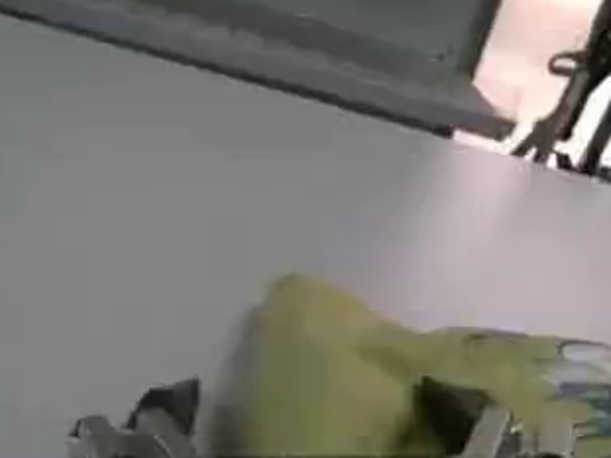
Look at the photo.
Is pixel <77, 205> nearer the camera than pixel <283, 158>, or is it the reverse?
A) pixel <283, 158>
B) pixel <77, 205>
B
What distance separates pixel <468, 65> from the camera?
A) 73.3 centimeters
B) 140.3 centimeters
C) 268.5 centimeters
B
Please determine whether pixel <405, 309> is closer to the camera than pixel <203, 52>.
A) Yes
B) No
A
